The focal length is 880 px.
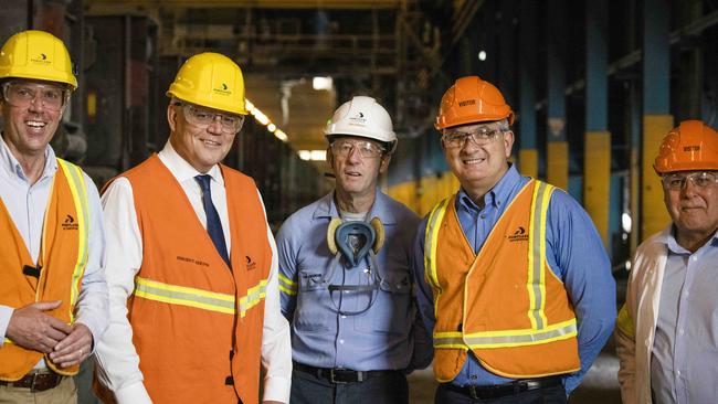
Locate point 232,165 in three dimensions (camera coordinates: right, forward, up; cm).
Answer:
(-209, 1447, 61)

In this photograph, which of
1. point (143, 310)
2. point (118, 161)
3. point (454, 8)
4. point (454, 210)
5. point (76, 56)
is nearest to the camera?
point (143, 310)

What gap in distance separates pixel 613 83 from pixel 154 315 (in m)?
16.5

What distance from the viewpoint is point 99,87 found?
979 centimetres

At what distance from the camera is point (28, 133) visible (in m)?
2.93

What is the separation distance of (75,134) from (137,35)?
307 cm

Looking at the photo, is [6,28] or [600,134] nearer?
[6,28]

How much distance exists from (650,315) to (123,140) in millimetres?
7484

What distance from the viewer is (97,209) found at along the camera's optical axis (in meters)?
3.01

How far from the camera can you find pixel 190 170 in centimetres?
314

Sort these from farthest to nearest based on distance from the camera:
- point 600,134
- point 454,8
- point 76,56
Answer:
point 454,8 → point 600,134 → point 76,56

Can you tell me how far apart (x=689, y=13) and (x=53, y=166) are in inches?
445

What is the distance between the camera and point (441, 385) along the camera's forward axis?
3420mm

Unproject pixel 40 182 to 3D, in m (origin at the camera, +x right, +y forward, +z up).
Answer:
(-1.08, 2.98, 0.07)

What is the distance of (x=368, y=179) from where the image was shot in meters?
3.80

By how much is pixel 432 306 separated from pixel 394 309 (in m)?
0.19

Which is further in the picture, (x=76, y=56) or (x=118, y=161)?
(x=118, y=161)

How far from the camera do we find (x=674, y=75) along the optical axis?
47.6 ft

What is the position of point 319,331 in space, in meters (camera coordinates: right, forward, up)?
(-0.17, 3.74, -0.55)

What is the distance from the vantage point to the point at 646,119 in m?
10.9

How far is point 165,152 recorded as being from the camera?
316 cm

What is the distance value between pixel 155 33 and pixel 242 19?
14697 millimetres

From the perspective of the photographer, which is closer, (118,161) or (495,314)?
(495,314)
